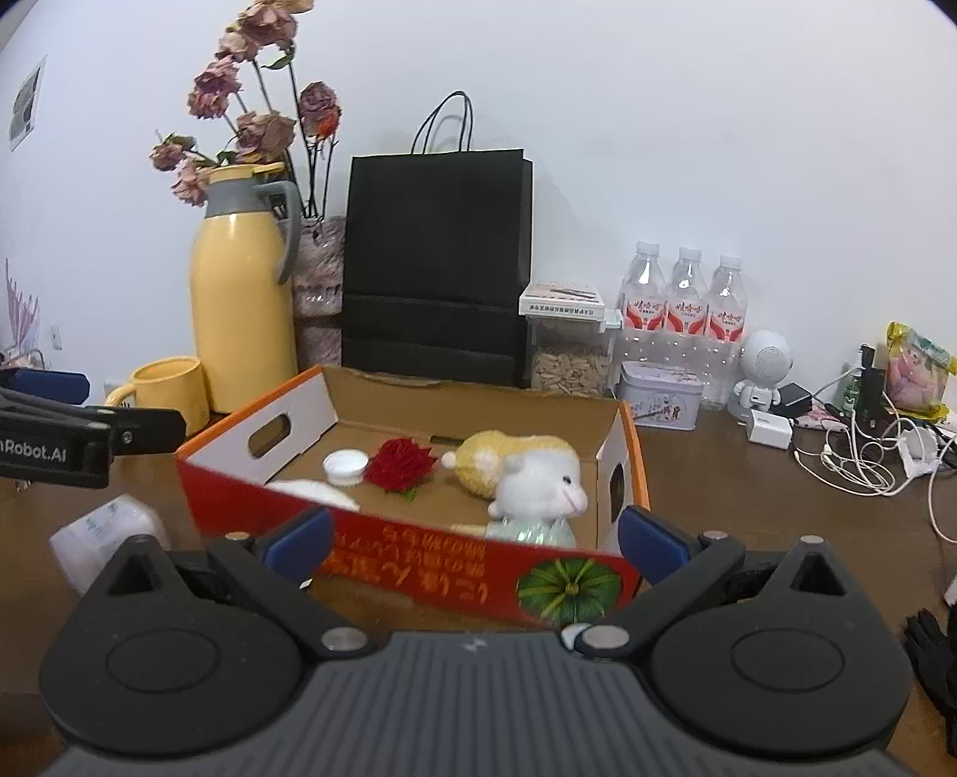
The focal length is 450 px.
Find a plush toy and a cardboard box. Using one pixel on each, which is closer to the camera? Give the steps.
Plush toy: at (477, 462), depth ~ 35.2 cm
Cardboard box: at (400, 546), depth ~ 24.1 cm
Depths: 24.1 < 35.2
Closer: cardboard box
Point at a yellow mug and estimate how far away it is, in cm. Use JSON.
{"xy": [171, 381], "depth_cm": 41.4}
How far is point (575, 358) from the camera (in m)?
0.544
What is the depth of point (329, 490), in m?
0.354
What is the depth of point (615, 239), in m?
0.590
